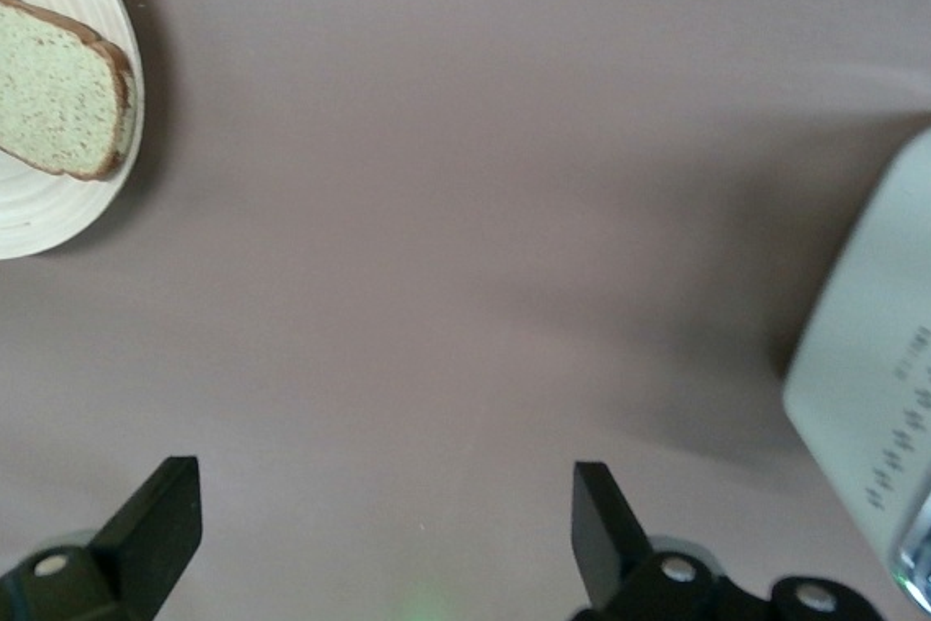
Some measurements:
Suppose you stand behind the camera facing the same way. Which shoulder, right or left, is the dark brown crust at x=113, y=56 farther from?
right

Measuring sideways from the dark brown crust, which edge of the frame, left or right, could a ruler reach only in the longest distance?
right

